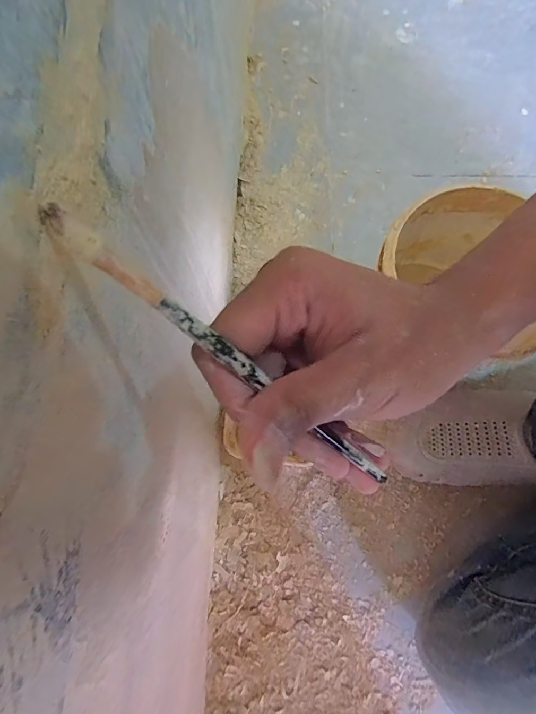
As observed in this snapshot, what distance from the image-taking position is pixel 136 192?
7.15 inches

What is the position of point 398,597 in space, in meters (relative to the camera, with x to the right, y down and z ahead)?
(0.159, 0.293, 0.464)

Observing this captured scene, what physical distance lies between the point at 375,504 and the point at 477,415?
0.547 feet

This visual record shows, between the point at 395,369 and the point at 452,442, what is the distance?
0.355 metres

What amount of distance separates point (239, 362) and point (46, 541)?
0.083m

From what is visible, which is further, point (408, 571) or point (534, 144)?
point (534, 144)

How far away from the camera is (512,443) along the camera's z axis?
421 mm

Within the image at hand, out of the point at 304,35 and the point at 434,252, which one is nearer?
the point at 434,252

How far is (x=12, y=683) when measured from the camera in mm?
107

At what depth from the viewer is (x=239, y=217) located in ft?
1.867

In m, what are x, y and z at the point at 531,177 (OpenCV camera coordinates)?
(0.408, -0.277, 0.589)

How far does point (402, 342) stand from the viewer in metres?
0.138

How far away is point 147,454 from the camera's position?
0.207 m

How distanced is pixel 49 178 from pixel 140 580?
0.201 meters

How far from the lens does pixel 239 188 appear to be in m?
0.572

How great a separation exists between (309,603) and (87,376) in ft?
1.471

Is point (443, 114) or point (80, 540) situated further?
point (443, 114)

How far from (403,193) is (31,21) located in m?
0.577

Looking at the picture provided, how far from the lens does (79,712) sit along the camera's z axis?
0.145m

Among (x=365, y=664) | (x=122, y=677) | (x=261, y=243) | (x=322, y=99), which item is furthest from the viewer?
(x=322, y=99)

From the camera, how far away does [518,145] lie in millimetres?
601

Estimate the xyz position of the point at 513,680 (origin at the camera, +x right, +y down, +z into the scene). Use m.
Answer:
(0.210, 0.278, 0.326)

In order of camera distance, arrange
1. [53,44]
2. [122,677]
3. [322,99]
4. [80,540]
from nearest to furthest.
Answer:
[53,44]
[80,540]
[122,677]
[322,99]
